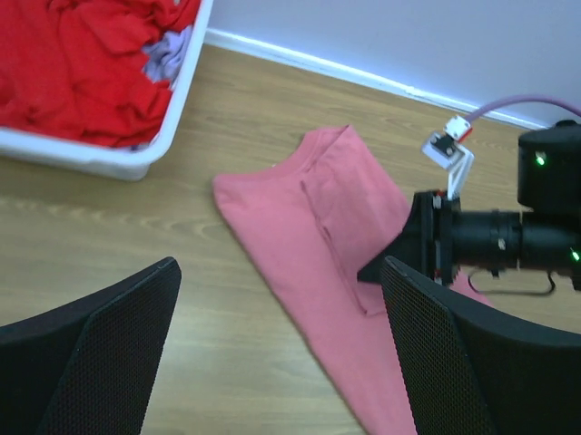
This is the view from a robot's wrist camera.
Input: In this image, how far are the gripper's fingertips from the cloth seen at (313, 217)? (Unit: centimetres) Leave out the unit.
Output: 32.9
